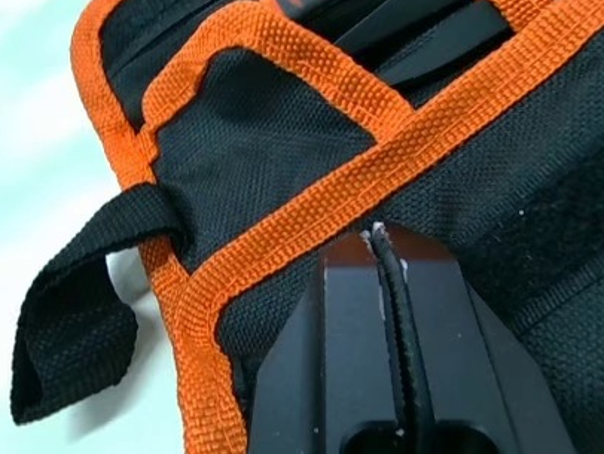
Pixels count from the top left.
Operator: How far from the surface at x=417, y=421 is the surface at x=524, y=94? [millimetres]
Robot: 64
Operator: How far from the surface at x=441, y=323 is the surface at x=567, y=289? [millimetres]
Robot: 28
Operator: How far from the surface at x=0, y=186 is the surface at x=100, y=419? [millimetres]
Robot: 78
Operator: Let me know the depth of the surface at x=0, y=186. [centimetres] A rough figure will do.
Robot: 16
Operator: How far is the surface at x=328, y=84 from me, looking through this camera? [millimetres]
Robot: 116
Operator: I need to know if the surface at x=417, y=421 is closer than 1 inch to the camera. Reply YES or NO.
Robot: NO
